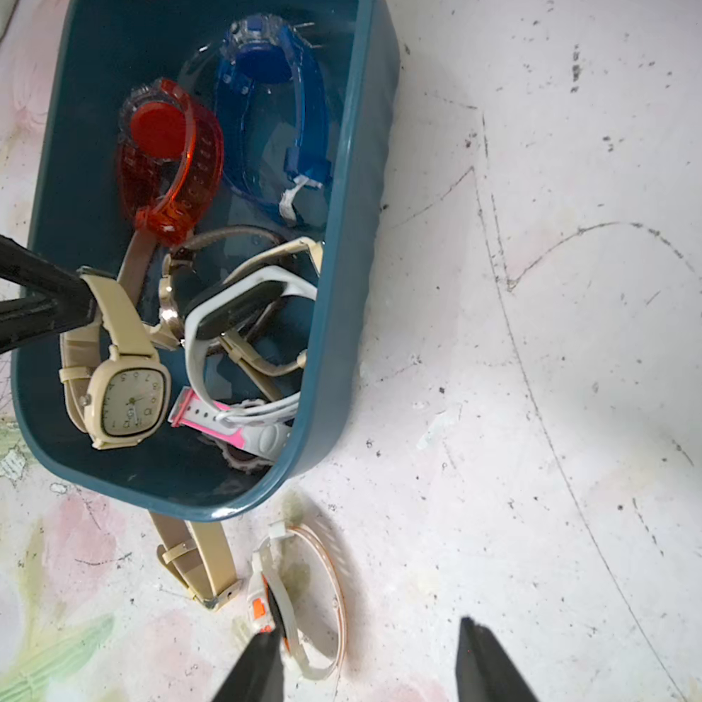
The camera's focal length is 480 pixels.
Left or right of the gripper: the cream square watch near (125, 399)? left
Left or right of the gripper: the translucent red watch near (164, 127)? left
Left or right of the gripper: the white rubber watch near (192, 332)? left
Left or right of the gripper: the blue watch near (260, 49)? left
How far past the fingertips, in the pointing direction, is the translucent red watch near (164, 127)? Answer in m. 0.214m
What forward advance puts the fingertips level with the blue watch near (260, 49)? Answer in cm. 20.3cm
